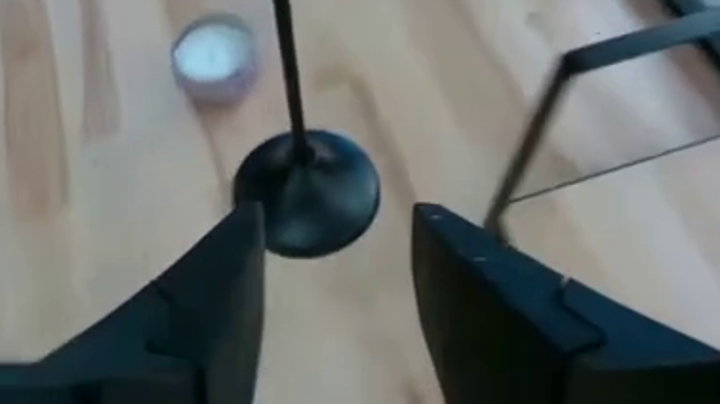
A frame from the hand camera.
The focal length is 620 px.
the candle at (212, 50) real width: 0.058 m
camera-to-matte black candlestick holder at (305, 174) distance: 0.259 m
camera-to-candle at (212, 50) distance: 0.434 m
